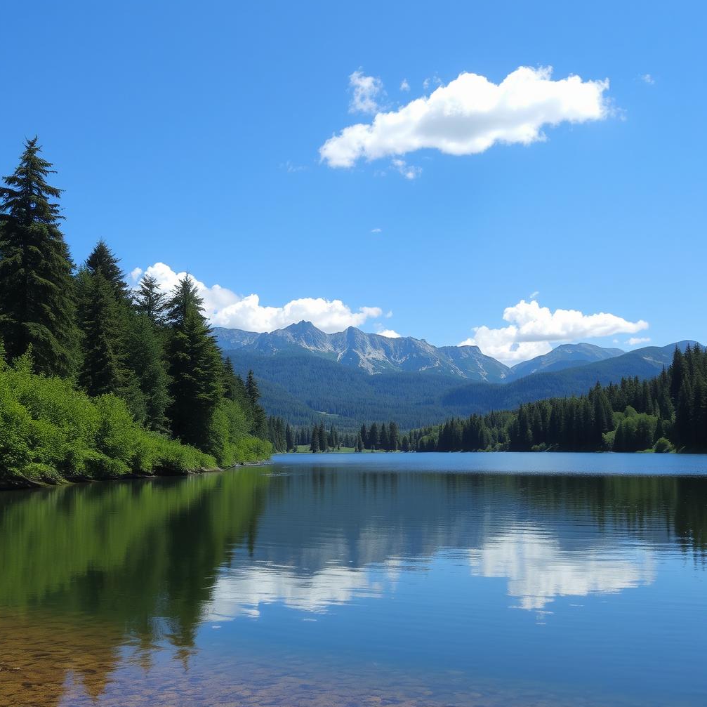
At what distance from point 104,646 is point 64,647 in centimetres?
60

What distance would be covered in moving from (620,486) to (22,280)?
1866 inches

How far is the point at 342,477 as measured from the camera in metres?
73.9

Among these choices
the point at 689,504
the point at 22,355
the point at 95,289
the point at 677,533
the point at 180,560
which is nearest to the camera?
the point at 180,560

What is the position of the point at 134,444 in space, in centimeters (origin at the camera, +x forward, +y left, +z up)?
(5913, 1872, -780)

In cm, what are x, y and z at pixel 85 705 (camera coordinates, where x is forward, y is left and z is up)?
(875, 339, -444)

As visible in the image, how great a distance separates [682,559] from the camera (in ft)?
67.9

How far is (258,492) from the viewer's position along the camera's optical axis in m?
48.6

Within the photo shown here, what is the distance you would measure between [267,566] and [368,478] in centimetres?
5234

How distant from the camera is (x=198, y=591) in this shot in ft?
51.4

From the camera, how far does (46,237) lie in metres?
51.3

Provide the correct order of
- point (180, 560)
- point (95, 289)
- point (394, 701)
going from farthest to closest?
point (95, 289)
point (180, 560)
point (394, 701)

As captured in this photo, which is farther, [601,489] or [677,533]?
[601,489]

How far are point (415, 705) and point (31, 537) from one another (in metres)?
18.3

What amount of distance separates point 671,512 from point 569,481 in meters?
28.1

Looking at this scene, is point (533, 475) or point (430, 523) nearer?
point (430, 523)

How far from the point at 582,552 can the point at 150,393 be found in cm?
5658

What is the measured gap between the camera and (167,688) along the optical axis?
30.7 ft

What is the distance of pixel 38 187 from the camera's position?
51454 millimetres

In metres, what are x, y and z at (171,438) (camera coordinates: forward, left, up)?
(77.04, 20.25, -9.47)

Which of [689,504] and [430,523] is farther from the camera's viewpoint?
[689,504]

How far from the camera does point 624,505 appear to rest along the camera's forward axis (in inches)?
1514

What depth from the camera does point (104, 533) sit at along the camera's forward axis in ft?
80.9
